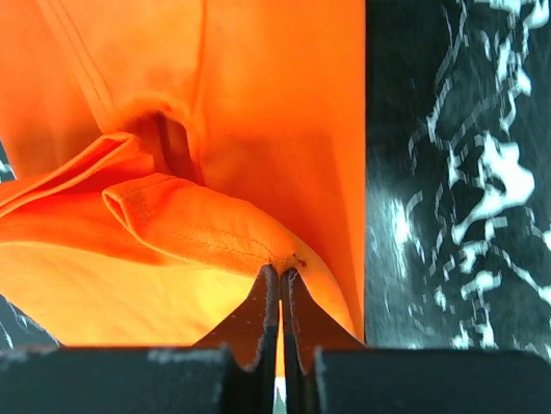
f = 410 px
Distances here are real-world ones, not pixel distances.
How distant is the point at (x=281, y=31) from the point at (x=123, y=114)? Round it.
Answer:
0.10 m
Camera-to-point at (x=206, y=16) range? Round it.
Answer:
0.20 m
Report the depth value at the point at (x=309, y=30). Round it.
Answer:
0.19 m
Where along the depth axis is the point at (x=443, y=27), counting from the camera? Round it.
Answer:
0.18 m
Estimate the distance from the camera to the point at (x=281, y=31). Round it.
Answer:
0.19 m
Find the distance between the point at (x=123, y=114) and the camera. Round it.
Answer:
0.22 m
